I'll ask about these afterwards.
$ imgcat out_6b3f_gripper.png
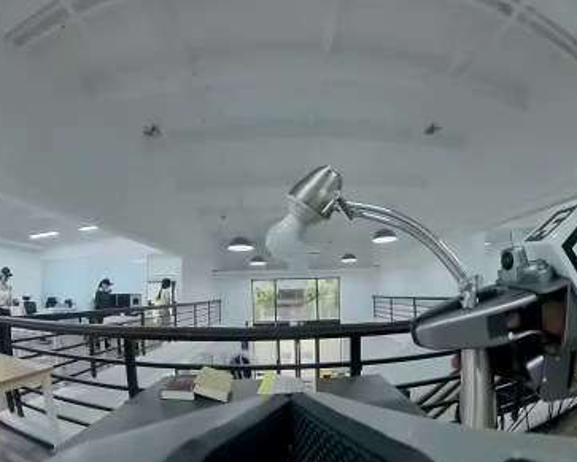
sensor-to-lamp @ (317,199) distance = 31 centimetres
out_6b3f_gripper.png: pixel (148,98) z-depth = 273 centimetres
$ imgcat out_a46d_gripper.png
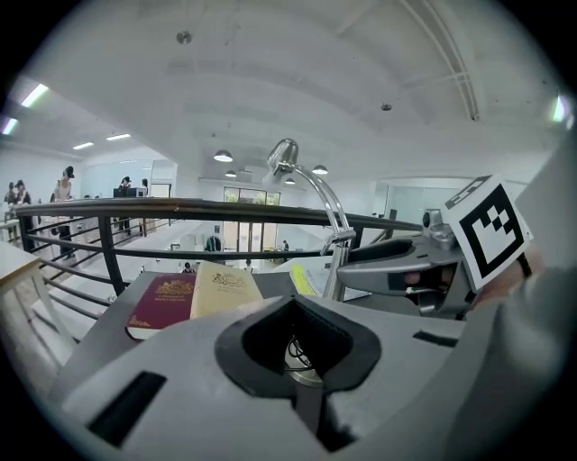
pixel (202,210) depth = 49 centimetres
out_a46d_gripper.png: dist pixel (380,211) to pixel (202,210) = 596 centimetres
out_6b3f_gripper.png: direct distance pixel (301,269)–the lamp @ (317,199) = 703 centimetres
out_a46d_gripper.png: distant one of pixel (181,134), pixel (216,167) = pixel (216,167)
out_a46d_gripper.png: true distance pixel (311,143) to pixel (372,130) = 216 centimetres
